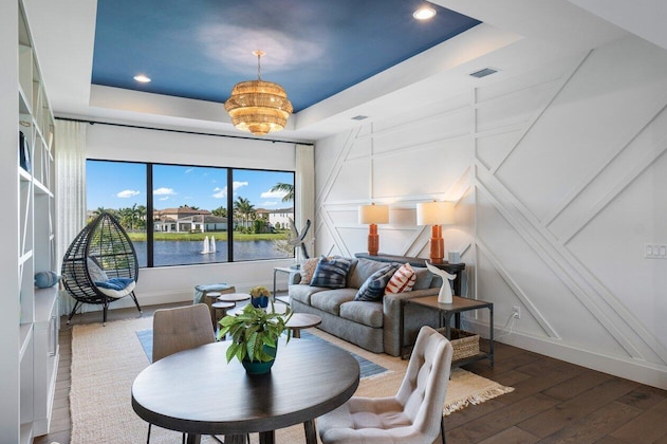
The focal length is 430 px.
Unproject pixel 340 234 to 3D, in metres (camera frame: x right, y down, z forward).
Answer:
(0.12, 0.20, 7.12)

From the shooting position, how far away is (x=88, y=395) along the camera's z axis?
10.5ft

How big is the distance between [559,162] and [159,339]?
144 inches

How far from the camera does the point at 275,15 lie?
3573mm

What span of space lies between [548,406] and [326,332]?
8.15 feet

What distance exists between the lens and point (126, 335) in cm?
482

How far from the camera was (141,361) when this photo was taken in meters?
3.97

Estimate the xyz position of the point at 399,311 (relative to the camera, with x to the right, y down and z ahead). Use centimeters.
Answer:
(61, 84, 400)

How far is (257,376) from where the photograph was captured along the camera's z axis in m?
1.78

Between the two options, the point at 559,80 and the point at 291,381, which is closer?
the point at 291,381

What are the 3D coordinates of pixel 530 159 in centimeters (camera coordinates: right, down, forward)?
(195, -62, 423)

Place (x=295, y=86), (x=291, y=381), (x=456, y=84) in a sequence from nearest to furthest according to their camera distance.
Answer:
(x=291, y=381)
(x=456, y=84)
(x=295, y=86)

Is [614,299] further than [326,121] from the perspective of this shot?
No

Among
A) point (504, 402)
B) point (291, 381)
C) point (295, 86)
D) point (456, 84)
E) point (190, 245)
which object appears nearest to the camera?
point (291, 381)

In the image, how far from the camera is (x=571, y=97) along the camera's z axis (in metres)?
3.89

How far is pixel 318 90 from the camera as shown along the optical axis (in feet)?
18.7

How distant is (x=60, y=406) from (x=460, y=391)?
2.93 metres

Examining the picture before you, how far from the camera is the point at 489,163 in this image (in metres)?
4.62

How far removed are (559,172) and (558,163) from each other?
91 millimetres

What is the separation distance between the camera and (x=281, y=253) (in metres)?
7.90

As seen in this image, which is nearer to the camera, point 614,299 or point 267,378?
point 267,378

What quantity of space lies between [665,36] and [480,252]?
2613 mm

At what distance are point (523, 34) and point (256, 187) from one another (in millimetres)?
5309
